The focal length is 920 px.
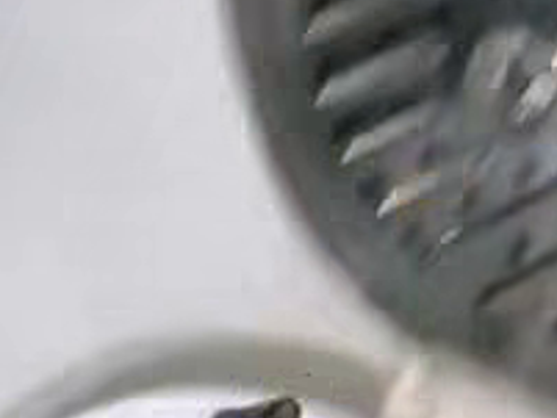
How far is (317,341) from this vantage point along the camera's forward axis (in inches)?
18.70

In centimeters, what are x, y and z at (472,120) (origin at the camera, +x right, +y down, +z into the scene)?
(7.3, -3.3, 33.6)

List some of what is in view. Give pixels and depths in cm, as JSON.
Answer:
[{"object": "steamer", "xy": [447, 109], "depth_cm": 33.7}]

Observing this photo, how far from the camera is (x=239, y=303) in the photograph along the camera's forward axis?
18.88 inches

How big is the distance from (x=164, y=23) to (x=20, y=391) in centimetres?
20.1

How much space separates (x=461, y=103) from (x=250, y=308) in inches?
7.35

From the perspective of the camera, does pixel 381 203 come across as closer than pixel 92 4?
Yes

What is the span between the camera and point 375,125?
337 millimetres

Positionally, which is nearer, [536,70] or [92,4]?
[536,70]

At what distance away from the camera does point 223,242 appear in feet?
1.59

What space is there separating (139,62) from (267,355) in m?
0.17

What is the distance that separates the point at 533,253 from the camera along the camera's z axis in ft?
1.08

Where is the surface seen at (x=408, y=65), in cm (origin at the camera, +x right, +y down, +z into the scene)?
(4.9, -5.4, 33.9)

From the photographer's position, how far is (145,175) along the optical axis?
49.0 centimetres

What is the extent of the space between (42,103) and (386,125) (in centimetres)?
22.6

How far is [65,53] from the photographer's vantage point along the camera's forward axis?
49.9 cm

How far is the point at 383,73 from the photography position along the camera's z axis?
1.111ft
